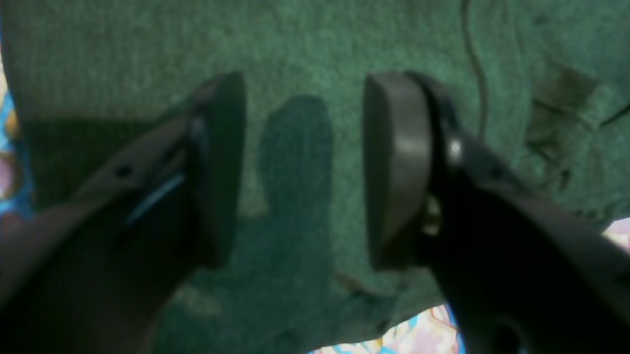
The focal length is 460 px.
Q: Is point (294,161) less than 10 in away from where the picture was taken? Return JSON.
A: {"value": true}
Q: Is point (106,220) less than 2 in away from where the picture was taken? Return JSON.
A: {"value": false}
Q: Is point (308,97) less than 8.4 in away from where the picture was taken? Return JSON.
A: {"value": true}
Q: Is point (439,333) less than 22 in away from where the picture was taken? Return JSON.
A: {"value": true}
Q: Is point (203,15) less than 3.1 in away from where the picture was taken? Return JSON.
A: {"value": false}
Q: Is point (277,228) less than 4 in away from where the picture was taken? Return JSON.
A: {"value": false}
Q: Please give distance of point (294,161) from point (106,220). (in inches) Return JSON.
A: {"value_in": 3.9}
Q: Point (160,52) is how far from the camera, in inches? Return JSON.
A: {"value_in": 5.7}
